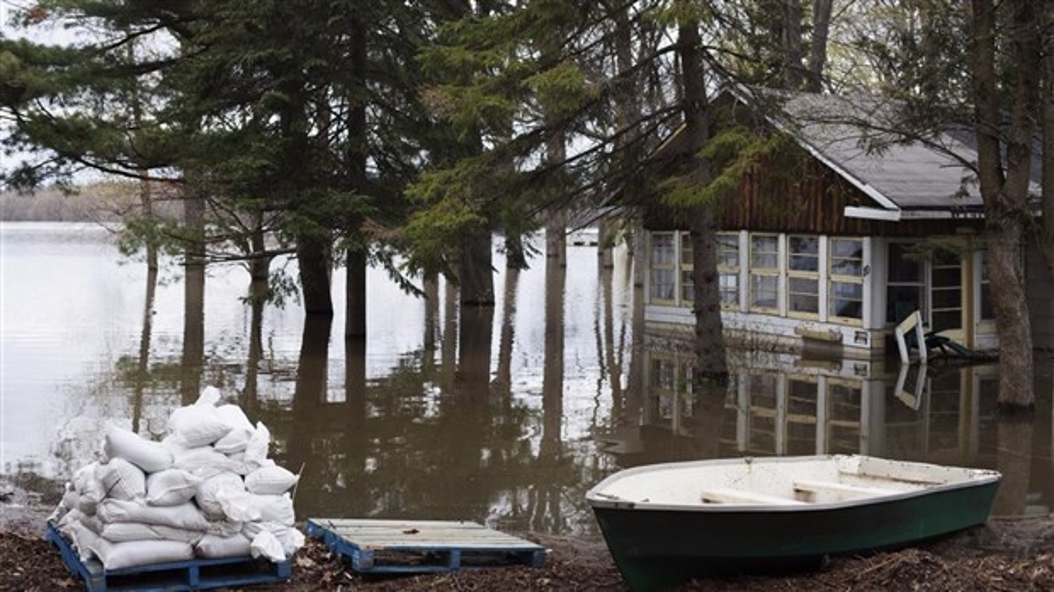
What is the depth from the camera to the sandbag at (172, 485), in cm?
773.0
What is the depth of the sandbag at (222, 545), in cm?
778.9
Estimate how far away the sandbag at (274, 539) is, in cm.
807.8
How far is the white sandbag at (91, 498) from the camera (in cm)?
768.8
